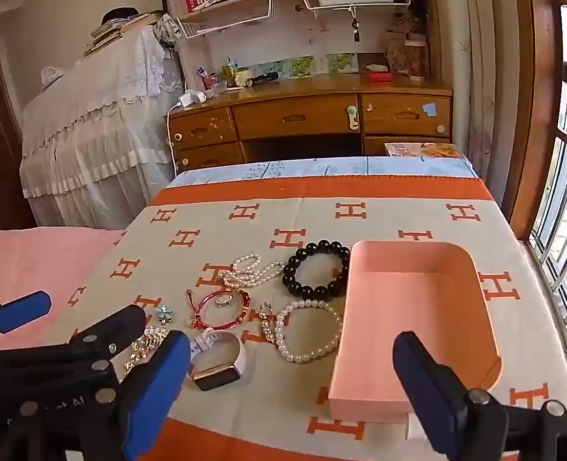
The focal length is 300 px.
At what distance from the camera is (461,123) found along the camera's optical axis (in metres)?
0.875

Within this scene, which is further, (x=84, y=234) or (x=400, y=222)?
(x=84, y=234)

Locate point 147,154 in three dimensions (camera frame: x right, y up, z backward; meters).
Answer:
(-0.636, 0.366, -1.271)

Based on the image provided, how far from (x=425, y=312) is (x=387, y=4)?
1199mm

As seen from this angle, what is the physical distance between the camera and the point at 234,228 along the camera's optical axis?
459mm

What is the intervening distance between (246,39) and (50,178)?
1.464 metres

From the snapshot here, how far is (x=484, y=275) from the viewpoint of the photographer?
288 millimetres

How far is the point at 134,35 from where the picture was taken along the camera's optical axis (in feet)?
3.662

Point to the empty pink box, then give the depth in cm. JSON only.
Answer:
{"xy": [418, 307], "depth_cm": 27.5}

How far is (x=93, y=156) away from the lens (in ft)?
4.295

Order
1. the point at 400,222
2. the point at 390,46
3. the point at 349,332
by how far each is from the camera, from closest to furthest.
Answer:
1. the point at 349,332
2. the point at 400,222
3. the point at 390,46

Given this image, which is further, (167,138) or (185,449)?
(167,138)

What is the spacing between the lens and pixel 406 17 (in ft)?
3.406

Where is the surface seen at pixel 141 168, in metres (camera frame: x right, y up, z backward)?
(-0.666, 0.298, -1.276)

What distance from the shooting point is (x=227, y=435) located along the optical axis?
205 mm

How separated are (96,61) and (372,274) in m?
1.770

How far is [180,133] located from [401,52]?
105.5cm

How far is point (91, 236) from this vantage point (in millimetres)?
831
